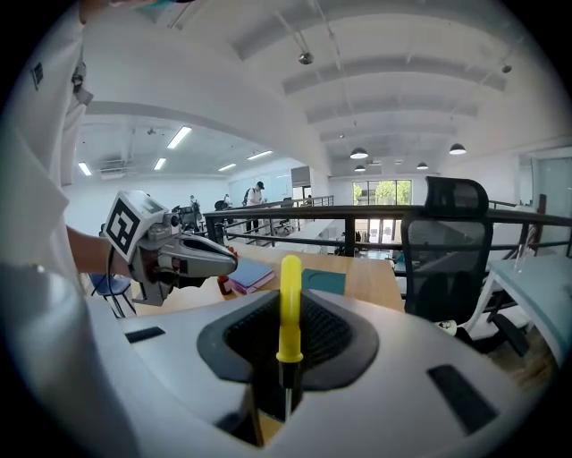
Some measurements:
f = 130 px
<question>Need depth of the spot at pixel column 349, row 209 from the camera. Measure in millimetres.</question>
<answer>728 mm</answer>
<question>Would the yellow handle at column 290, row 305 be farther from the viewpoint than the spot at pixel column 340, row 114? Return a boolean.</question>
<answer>false</answer>
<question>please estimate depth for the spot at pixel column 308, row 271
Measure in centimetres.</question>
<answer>47 cm</answer>
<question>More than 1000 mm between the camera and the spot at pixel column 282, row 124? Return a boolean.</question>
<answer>true</answer>
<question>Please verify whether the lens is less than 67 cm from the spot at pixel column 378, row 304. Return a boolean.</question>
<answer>true</answer>
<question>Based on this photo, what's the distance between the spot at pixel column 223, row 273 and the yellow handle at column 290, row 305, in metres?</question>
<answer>0.12 m</answer>
